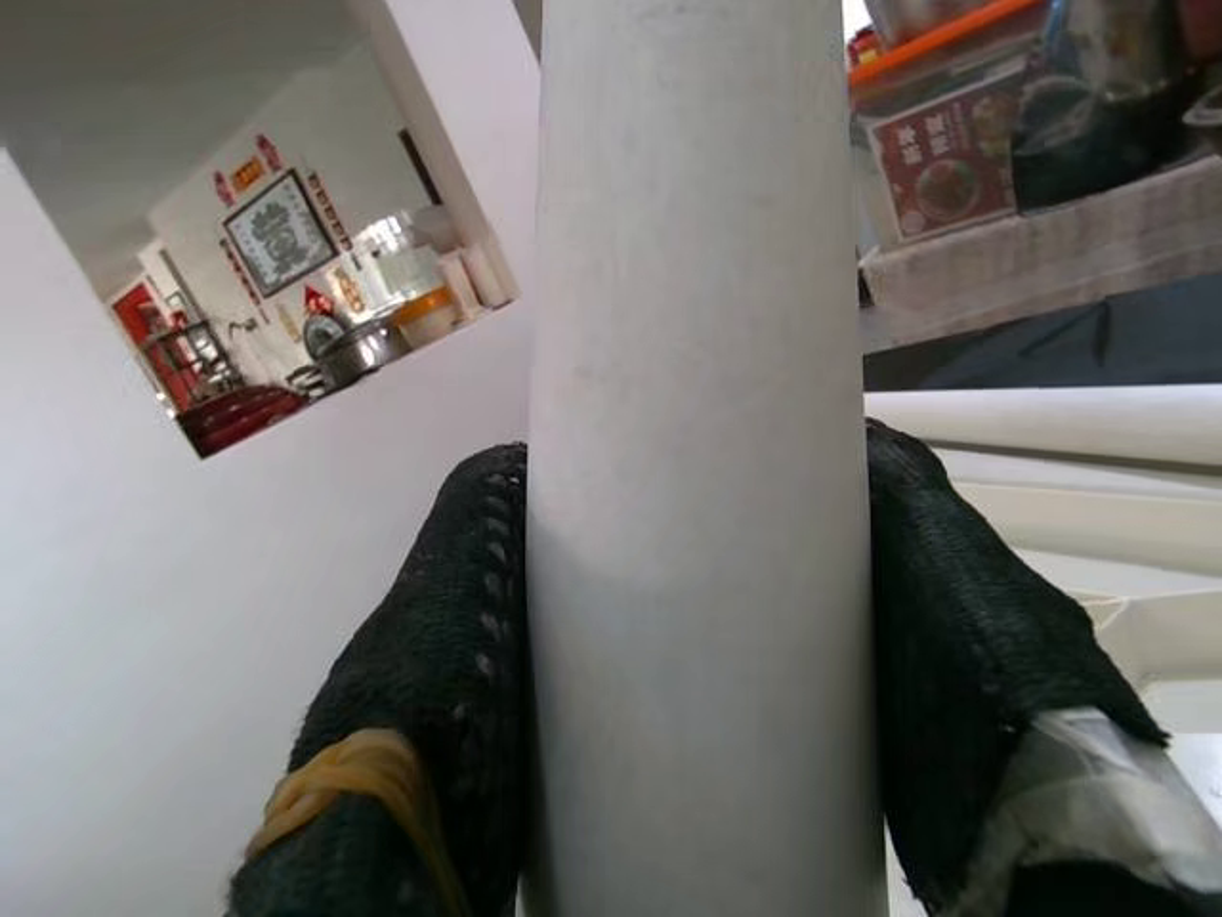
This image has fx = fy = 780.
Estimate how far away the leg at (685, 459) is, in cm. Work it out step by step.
Real size: about 3.0 cm
Edges: (530, 466), (864, 452)
Size in the image = sqrt((864 - 530)^2 + (466 - 452)^2) = 334 px
Depth = focal length * real size / size in the image = 780 * 3.0 / 334 = 7.0 cm
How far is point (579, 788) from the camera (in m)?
0.067
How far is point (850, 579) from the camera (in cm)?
6.9
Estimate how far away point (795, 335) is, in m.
0.066
